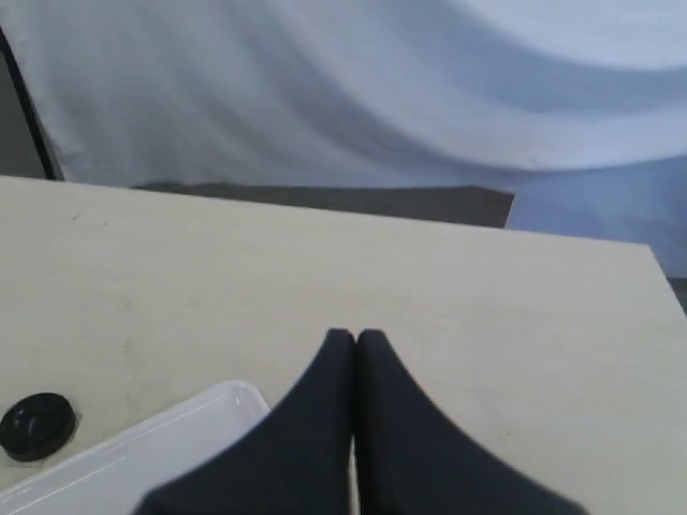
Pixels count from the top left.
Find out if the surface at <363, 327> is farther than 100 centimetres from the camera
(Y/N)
N
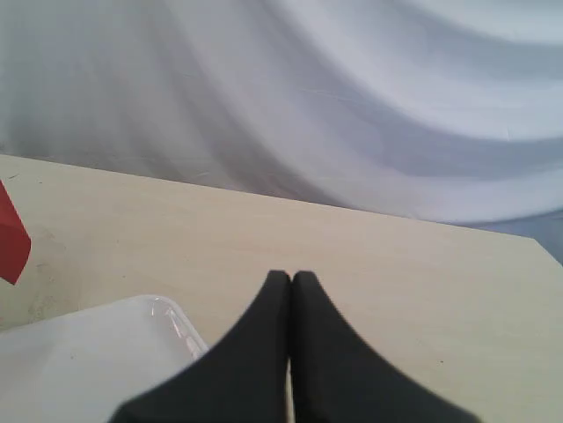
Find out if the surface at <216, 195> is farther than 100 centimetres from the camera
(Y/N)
N
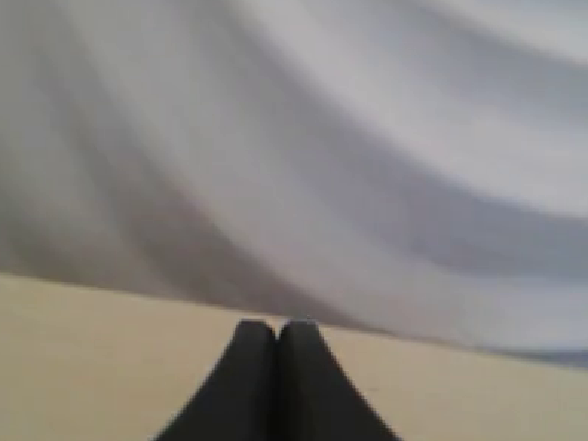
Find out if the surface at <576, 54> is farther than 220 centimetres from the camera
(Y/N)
N
